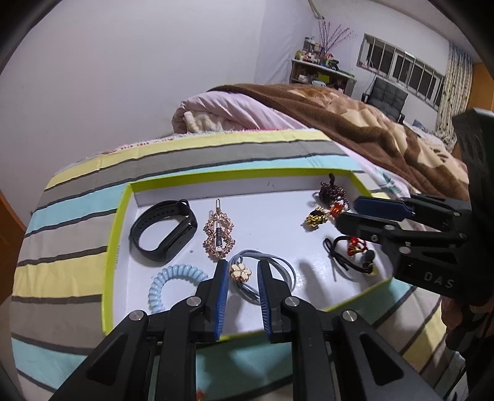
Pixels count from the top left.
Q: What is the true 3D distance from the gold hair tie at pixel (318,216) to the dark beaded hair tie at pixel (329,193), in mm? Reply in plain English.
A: The estimated distance from the dark beaded hair tie at pixel (329,193) to the gold hair tie at pixel (318,216) is 43 millimetres.
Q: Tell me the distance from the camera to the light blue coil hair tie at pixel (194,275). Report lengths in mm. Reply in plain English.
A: From the lens, the light blue coil hair tie at pixel (194,275) is about 144 millimetres away.
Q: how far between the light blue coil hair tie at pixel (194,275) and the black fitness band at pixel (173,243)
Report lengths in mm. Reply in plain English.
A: distance from the light blue coil hair tie at pixel (194,275) to the black fitness band at pixel (173,243) is roughly 33 millimetres
